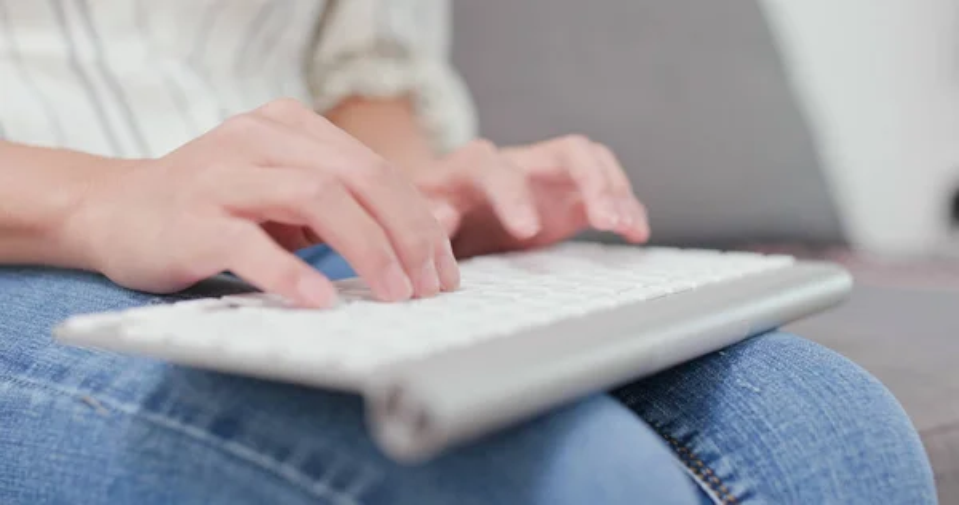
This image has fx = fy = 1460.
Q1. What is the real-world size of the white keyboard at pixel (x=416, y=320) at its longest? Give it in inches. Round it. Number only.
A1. 11

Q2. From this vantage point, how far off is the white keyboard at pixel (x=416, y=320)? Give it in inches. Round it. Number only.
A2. 22

